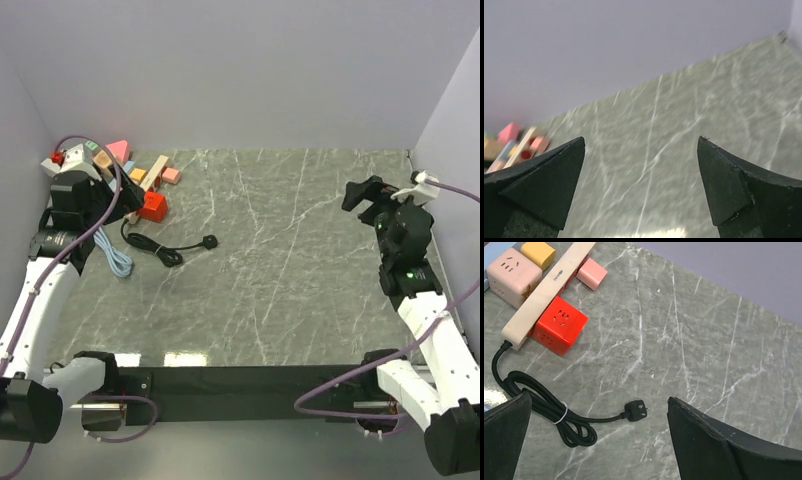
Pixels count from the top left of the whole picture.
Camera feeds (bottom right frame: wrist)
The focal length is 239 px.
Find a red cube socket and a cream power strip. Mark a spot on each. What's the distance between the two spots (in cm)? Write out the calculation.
Red cube socket: at (559, 325), depth ≈ 34.8 cm
Cream power strip: at (550, 285), depth ≈ 36.3 cm
Gap across the image ≈ 6.7 cm
Depth gap = 36.3 - 34.8 = 1.5 cm
Distance = √(gap across the image² + depth gap²) = √(6.7² + 1.5²) = 6.9 cm
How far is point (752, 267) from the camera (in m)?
0.554
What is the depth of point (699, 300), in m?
0.579
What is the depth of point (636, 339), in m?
0.477
